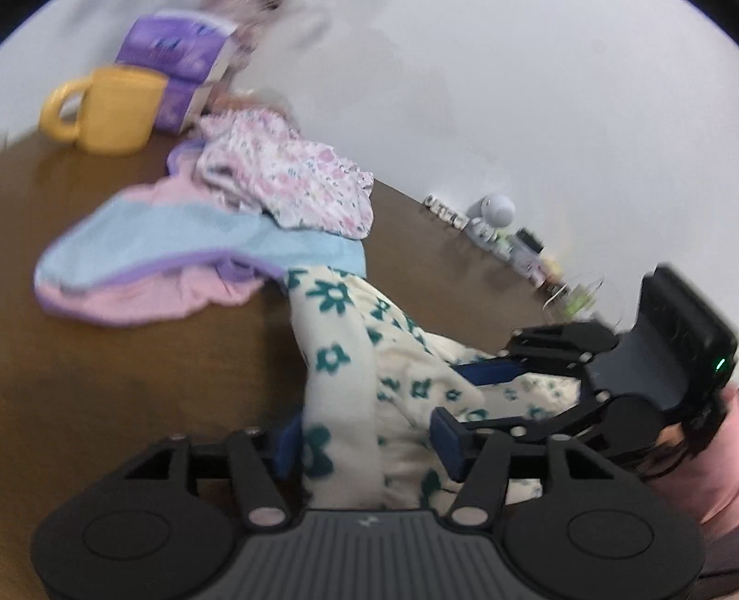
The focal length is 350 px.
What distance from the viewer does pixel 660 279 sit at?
17.8cm

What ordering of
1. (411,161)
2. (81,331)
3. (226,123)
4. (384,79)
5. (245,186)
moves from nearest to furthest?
1. (81,331)
2. (245,186)
3. (226,123)
4. (384,79)
5. (411,161)

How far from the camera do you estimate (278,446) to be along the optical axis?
0.329 ft

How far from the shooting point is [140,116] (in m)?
0.26

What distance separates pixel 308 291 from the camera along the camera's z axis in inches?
6.88

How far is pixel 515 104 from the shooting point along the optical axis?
627 millimetres

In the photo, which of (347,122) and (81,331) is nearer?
(81,331)

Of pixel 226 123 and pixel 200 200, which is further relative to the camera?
pixel 226 123

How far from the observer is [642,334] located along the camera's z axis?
19.4 centimetres

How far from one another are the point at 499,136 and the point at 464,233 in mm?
244

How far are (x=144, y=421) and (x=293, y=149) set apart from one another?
1.221 ft

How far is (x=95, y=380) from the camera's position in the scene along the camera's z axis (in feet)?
0.40

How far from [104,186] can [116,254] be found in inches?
4.38

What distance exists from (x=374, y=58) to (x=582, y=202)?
26.41 inches

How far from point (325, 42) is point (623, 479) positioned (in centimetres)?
69.4

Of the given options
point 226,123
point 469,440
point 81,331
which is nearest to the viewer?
point 469,440

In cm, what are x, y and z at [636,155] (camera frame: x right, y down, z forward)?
(77.0, -45.0, 72.6)

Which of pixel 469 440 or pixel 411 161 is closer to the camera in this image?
pixel 469 440

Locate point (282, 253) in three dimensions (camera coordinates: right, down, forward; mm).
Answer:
(-68, -37, 266)

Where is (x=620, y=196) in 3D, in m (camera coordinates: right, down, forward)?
(0.752, -0.337, 0.816)

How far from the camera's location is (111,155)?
0.26 meters

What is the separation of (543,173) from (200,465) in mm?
904

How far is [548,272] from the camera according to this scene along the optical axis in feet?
2.90
